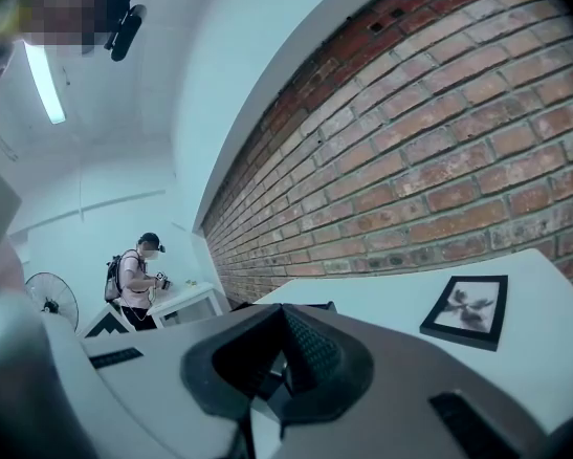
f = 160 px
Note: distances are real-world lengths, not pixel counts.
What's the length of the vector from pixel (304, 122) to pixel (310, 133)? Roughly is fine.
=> roughly 51 mm
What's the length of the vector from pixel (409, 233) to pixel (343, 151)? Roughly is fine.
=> roughly 278 mm
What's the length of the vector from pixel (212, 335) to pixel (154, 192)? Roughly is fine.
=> roughly 2561 mm
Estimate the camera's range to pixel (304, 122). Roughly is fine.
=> roughly 467 mm
